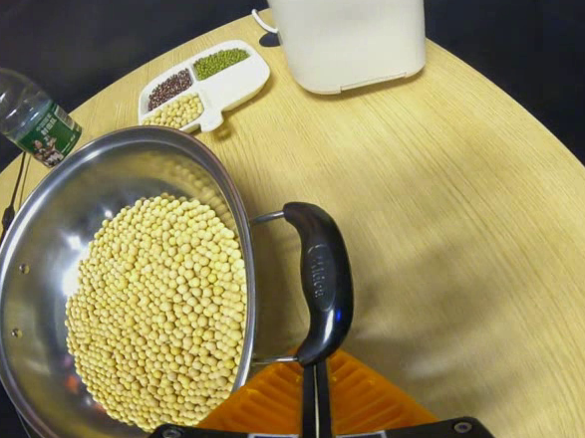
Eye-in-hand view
How far away does the tabletop at pixel (484,243) sit from the point where this was shot (centimetres)? Leave out the unit.
Answer: 16.8
Guess how far the handle at pixel (324,283) is from the lens. (Unit: centimetres) Leave out the unit.
Answer: 11.5
Give the 3D distance separating the tabletop at pixel (484,243) and the spot at (166,210). (Unit: centimetres) Leave out the unit.
Answer: 22.5
For this image, determine the depth of the pot at pixel (125,293). (Unit: centimetres) Leave out the unit.
Answer: 21.5
Tell me how far into the scene the spot at (255,193) sits, measured from the camera. (Unit: centimetres) Leave out the unit.
Answer: 23.5
checking depth order, the spot at (283,10) or the spot at (481,103) nearer the camera?
Answer: spot at (283,10)
